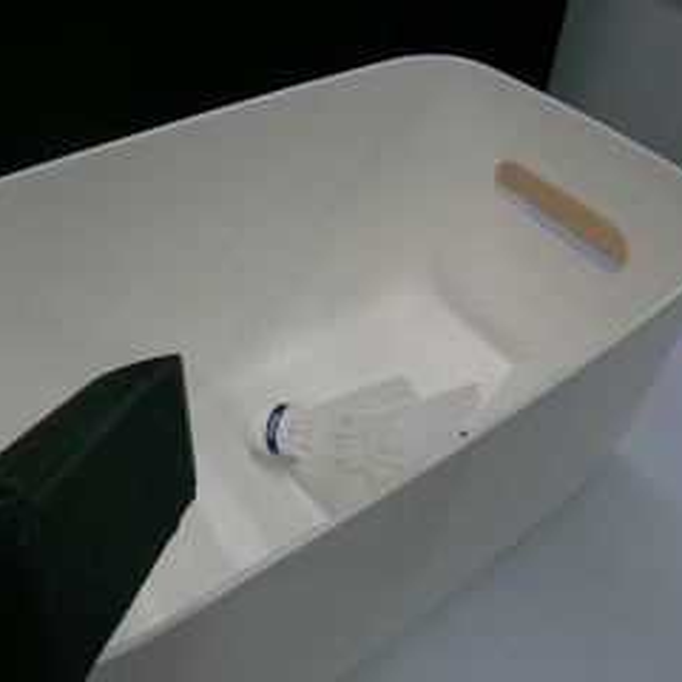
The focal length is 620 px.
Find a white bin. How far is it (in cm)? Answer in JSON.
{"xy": [296, 240], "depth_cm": 31.7}
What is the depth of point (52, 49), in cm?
84.1
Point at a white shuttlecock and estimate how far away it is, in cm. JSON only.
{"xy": [359, 439], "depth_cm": 28.5}
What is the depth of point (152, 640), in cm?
11.8
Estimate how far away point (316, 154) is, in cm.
29.1
